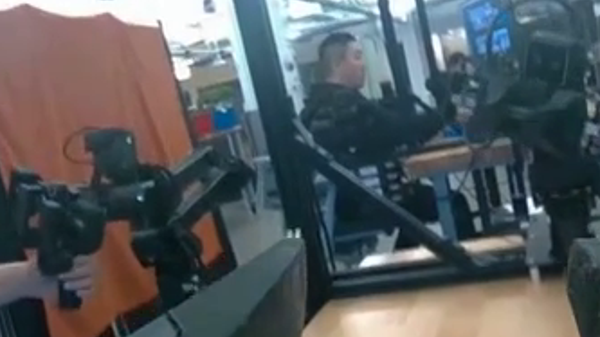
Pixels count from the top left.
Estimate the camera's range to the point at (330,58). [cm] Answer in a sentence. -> The point at (330,58) sits 269.8 cm from the camera.
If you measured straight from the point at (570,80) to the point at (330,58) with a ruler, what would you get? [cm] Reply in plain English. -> Straight-line distance, the point at (570,80) to the point at (330,58): 219.0 cm.
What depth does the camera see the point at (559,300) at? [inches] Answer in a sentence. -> The camera is separated from the point at (559,300) by 24.7 in.
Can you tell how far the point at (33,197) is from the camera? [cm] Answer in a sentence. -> Along the camera's viewing axis, the point at (33,197) is 81.3 cm out.
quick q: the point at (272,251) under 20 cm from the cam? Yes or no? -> yes
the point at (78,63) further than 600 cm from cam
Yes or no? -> no
